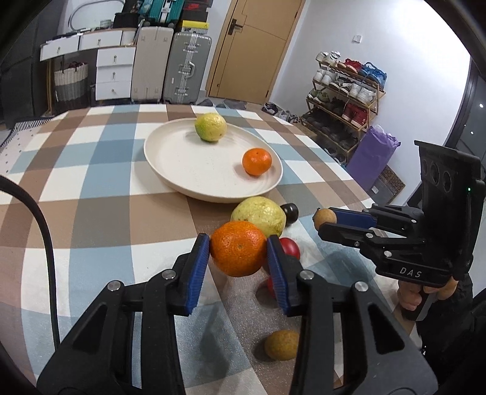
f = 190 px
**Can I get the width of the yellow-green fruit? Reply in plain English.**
Around 0.059 m across.

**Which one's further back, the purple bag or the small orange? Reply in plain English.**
Looks like the purple bag.

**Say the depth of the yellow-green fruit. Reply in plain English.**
Its depth is about 0.316 m.

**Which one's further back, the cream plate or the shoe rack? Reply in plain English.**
It would be the shoe rack.

